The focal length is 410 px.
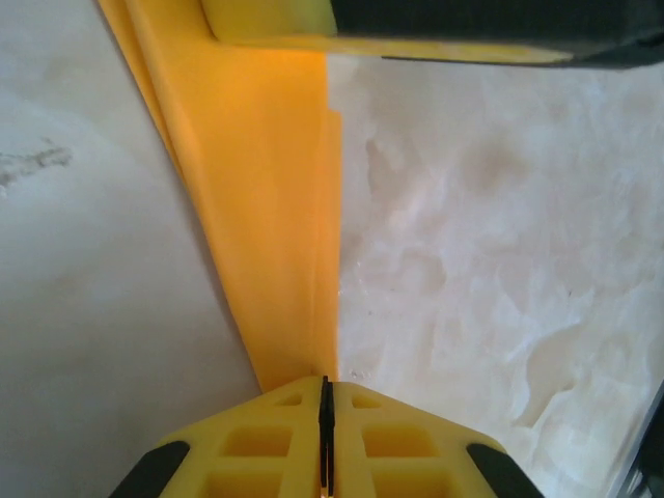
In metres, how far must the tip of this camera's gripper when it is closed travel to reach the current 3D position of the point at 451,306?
0.048

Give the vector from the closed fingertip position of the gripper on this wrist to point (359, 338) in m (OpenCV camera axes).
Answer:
(0.008, -0.013, 0.009)

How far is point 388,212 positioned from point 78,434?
0.081 metres

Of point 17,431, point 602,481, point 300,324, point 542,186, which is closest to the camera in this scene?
point 17,431

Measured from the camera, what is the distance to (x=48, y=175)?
2.69 inches

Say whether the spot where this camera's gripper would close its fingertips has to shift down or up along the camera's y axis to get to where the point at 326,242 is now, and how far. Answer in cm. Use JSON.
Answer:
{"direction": "up", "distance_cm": 3.7}

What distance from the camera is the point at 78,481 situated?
72 mm

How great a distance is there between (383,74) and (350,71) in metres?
0.010

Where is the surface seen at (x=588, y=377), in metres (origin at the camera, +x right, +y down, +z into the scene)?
(0.105, 0.049, 0.160)

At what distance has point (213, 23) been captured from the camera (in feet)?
0.253

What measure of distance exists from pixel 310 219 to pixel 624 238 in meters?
0.150

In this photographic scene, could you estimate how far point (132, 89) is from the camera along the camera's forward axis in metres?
0.074

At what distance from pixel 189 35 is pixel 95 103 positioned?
0.071 feet

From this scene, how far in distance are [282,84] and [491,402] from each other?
11.3 cm

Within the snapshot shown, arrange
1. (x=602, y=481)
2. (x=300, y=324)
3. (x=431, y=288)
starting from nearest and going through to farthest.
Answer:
(x=300, y=324) → (x=431, y=288) → (x=602, y=481)

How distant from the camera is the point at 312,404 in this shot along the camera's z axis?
0.078m

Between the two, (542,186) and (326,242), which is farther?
(542,186)

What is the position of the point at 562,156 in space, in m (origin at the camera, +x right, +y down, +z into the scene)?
(0.085, -0.035, 0.145)

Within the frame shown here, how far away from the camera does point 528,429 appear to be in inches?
5.56

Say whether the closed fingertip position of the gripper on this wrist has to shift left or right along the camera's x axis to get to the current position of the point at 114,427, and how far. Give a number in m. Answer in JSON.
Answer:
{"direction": "left", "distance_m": 0.040}

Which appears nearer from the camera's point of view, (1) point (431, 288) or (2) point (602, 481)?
(1) point (431, 288)

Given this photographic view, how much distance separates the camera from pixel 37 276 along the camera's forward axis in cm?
6.8

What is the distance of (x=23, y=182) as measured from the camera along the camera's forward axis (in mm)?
67

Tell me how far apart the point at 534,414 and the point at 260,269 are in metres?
0.116

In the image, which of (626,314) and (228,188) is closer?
(228,188)

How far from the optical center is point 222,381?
85 millimetres

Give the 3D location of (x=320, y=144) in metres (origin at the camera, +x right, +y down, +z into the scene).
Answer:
(-0.001, -0.025, 0.095)
